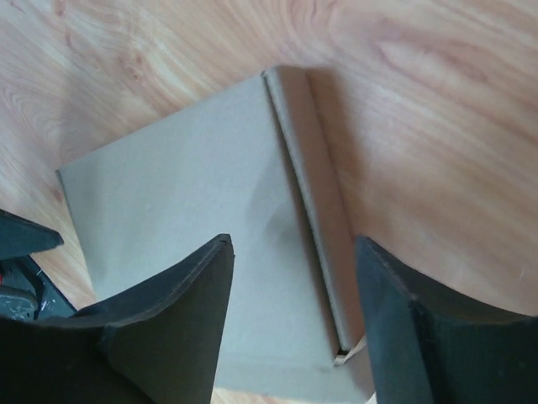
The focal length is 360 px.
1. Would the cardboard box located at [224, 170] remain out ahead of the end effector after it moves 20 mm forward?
yes
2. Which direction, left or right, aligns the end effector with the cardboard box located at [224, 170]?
left
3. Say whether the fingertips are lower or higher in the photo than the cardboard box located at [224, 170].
lower
